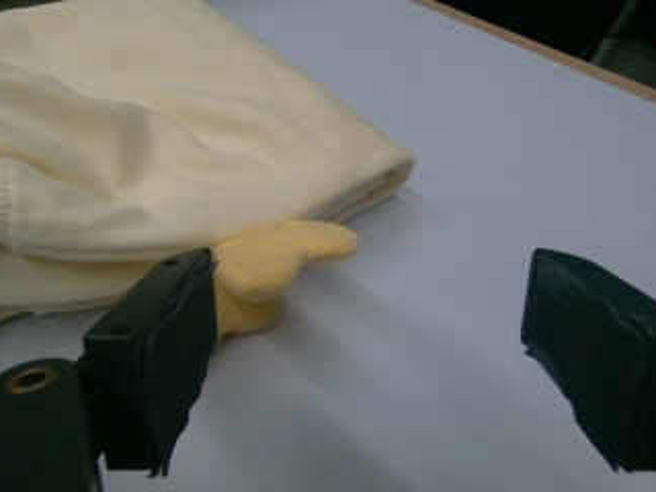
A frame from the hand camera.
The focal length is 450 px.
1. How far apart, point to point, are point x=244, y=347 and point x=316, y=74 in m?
The distance is about 0.205 metres.
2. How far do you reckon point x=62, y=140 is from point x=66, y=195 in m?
Roughly 0.029 metres.
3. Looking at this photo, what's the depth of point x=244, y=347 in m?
Somewhere near 0.147 metres.
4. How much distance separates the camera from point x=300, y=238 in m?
Somewhere near 0.132 metres.
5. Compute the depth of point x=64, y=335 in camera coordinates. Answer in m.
About 0.143 metres.
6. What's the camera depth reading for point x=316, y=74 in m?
Depth: 0.290 metres.
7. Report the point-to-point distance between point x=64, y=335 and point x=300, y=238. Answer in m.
I get 0.083 metres.
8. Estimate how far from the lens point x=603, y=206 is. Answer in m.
0.233 metres.
